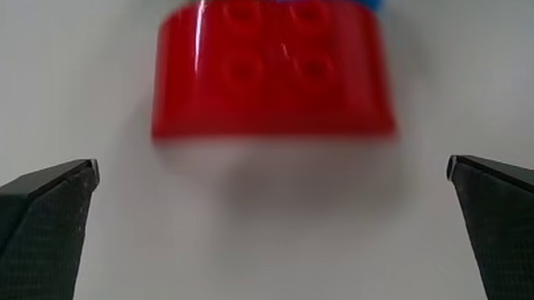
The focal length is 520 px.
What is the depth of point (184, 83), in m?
0.128
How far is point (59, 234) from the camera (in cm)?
8.3
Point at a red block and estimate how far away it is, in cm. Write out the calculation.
Pixel: (249, 66)
Endpoints: (157, 67), (385, 64)
Size in pixels = √((385 - 157)² + (67 - 64)²) = 228 px
True size ≈ 5.9 cm
Distance = focal length · true size / size in pixels = 520 · 5.9 / 228 = 13.5 cm
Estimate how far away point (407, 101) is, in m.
0.145
